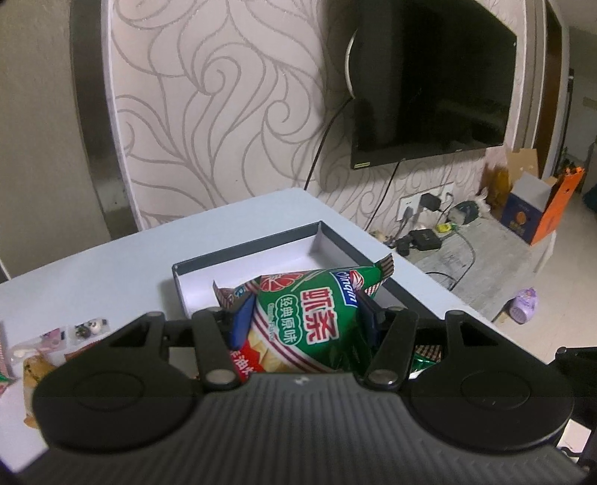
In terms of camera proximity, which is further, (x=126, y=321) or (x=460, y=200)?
(x=460, y=200)

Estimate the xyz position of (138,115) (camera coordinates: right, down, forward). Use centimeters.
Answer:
(-28.2, -19.9, 38.2)

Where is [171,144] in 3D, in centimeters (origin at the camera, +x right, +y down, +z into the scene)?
(-23.8, -15.6, 44.3)

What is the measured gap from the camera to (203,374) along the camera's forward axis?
2.41 inches

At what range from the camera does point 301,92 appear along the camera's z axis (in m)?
0.520

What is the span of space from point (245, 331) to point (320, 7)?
60.1 centimetres

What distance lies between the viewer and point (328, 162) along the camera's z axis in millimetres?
642

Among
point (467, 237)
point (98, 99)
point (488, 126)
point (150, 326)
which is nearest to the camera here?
point (150, 326)

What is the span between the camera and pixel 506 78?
2.501ft

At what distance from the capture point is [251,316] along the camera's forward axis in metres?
0.124

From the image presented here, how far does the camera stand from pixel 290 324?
0.384 feet

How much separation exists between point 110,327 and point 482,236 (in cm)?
121.1

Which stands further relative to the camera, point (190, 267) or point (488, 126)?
point (488, 126)

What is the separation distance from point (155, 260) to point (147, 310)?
0.084 metres

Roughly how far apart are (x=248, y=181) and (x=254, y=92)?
0.602ft

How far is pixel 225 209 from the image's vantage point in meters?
0.419

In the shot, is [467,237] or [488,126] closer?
[488,126]

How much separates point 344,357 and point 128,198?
426 millimetres

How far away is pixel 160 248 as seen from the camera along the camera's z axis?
1.098 ft

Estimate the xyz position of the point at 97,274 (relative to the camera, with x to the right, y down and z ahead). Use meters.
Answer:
(-0.266, 0.055, 0.284)

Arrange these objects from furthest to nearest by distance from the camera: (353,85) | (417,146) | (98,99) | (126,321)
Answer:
(417,146), (353,85), (98,99), (126,321)

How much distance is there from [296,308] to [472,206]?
121.1cm

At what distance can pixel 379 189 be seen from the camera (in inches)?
30.60
